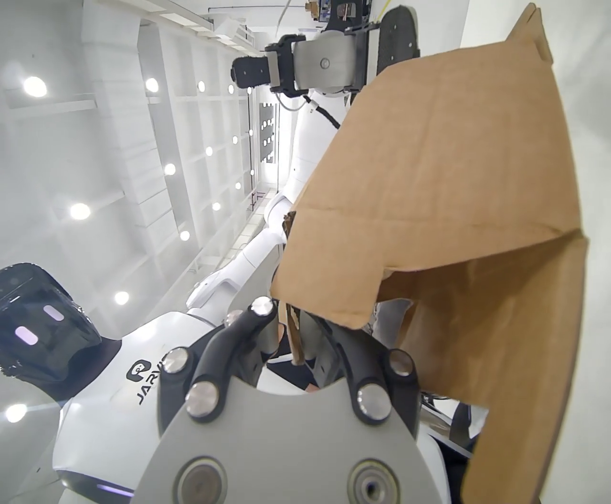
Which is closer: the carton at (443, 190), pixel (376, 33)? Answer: The carton at (443, 190)
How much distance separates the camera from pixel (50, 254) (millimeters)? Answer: Approx. 3157 millimeters
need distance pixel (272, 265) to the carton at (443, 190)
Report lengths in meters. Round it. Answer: Approx. 0.08 meters
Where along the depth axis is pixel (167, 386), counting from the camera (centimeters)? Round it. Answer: Approx. 6 centimeters
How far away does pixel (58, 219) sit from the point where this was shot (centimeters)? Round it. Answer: Approx. 320 centimeters
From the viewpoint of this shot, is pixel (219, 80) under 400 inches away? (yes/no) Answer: Yes
